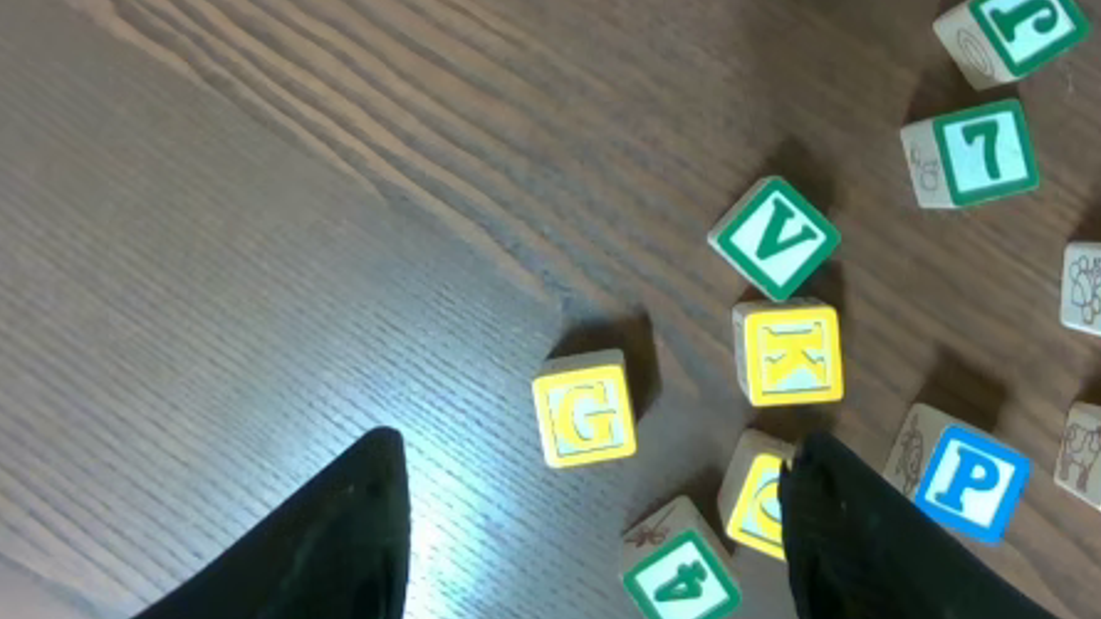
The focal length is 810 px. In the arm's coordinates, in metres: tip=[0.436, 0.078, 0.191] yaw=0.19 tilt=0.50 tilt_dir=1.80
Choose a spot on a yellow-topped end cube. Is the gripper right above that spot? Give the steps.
Yellow-topped end cube: pixel (580, 385)
Where the gripper would land: (596, 311)
Gap right in the picture ≈ -0.005 m
Gap up in the picture ≈ -0.020 m
Picture right, in the arm's axes = (cos(yaw), sin(yaw)) = (cos(0.19), sin(0.19)) = (0.982, 0.189)
Picture up, in the arm's axes = (-sin(yaw), cos(yaw)) = (-0.189, 0.982)
Move = gap right · picture right + gap up · picture up = -0.005 · (0.982, 0.189) + (-0.020) · (-0.189, 0.982) = (-0.001, -0.021) m
Goal = tip + move = (0.436, 0.078) + (-0.001, -0.021) = (0.435, 0.057) m
Length of the move = √((-0.001)² + (-0.021)²) = 0.021 m
Lined up (within 0.02 m)? 0.021 ≥ 0.02, so no
